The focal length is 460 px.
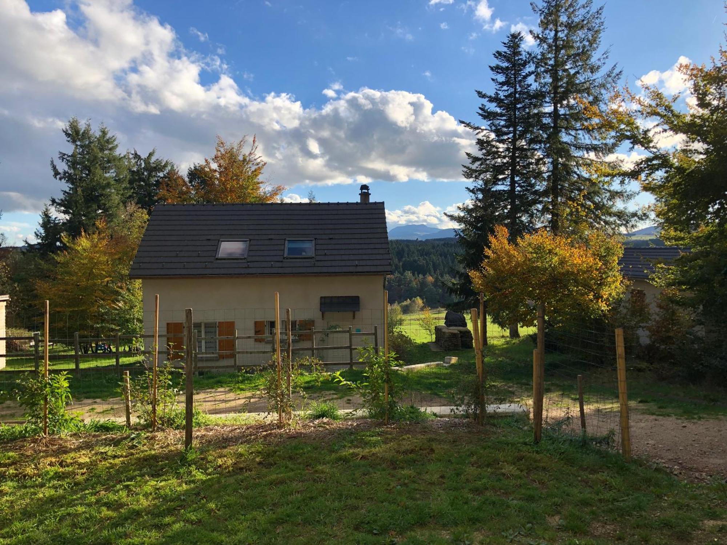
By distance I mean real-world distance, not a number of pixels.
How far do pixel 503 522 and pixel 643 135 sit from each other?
980cm

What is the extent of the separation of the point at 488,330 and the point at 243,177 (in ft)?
61.6

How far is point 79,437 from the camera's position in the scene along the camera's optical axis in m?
6.77

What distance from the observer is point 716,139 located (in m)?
8.41

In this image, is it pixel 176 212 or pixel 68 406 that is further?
pixel 176 212

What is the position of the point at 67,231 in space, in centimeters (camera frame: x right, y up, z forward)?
(-2305, 321, 3606)

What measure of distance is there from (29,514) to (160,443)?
1.89 meters

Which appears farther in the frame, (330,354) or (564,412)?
(330,354)

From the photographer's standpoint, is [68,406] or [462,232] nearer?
[68,406]

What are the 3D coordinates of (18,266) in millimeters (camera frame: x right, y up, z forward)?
(-23437, 432, 31453)

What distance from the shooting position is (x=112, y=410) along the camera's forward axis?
925cm

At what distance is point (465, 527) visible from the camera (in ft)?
13.8

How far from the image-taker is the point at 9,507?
15.4 ft

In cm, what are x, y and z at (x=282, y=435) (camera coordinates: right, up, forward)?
(-116, -233, 664)

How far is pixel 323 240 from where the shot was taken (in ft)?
55.1

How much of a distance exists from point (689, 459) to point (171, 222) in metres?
16.7

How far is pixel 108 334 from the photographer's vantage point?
2069 centimetres

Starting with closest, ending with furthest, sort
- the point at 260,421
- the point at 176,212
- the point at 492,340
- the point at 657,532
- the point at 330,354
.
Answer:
the point at 657,532 < the point at 260,421 < the point at 330,354 < the point at 176,212 < the point at 492,340

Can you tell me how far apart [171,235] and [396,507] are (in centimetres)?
1465

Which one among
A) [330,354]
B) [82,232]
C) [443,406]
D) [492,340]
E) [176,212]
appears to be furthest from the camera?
[82,232]

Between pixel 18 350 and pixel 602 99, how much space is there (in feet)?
96.3

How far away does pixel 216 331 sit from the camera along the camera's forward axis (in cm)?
1514

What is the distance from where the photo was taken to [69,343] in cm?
2266
